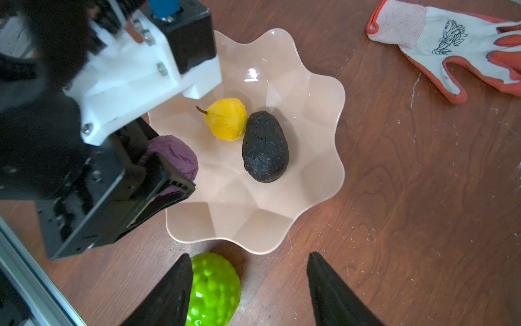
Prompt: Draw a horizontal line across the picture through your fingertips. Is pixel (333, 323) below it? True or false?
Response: true

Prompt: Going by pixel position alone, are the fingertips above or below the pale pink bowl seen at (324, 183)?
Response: below

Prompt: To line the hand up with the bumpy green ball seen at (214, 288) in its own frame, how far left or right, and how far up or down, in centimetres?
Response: left: 3.6 cm, down: 11.0 cm

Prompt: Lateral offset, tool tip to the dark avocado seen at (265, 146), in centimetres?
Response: right: 1.8 cm

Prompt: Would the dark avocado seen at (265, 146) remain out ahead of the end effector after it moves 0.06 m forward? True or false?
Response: true

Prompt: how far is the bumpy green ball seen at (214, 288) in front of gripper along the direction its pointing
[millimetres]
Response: roughly 52 mm

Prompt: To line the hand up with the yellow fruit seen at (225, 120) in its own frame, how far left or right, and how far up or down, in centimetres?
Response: left: 2.9 cm, up: 2.4 cm

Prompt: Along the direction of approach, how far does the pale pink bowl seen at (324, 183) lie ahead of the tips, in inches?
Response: roughly 4.0 in

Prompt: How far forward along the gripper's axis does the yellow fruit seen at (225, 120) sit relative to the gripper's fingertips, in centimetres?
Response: roughly 16.6 cm

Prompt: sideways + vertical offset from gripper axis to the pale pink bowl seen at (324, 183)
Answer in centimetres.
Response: right: 8.1 cm, down: 2.3 cm

